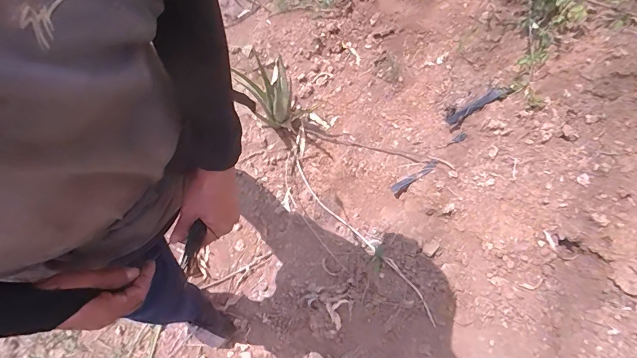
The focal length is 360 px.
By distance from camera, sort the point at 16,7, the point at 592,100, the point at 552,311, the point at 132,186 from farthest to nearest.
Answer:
the point at 592,100
the point at 552,311
the point at 132,186
the point at 16,7

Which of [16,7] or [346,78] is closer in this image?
[16,7]

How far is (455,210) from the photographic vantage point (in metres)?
0.994

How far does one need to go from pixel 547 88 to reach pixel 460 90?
26.7 centimetres

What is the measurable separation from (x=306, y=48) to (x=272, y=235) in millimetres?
786

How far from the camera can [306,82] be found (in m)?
1.513

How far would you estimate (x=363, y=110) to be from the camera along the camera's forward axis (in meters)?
1.394

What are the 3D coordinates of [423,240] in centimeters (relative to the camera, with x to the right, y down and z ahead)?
(29.0, 17.0, 98.5)

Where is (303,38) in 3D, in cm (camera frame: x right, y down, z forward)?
(-6.3, -59.0, 148.9)

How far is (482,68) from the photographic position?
3.976 feet

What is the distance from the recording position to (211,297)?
1254 mm

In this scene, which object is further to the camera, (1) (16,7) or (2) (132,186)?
(2) (132,186)

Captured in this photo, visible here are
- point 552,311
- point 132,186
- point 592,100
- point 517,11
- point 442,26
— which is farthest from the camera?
point 442,26

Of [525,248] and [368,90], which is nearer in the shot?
[525,248]

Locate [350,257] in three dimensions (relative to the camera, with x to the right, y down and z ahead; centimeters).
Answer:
(10.1, 24.9, 113.1)

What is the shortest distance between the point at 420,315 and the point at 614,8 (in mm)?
1033

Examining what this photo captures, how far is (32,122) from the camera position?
19.5cm

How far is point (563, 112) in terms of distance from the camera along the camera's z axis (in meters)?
0.933

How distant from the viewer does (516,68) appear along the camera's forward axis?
1095mm

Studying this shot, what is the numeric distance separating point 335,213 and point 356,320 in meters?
0.345

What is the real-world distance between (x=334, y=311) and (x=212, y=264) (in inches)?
19.20

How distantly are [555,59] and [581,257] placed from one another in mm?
586

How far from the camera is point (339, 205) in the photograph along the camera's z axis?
1.236 meters
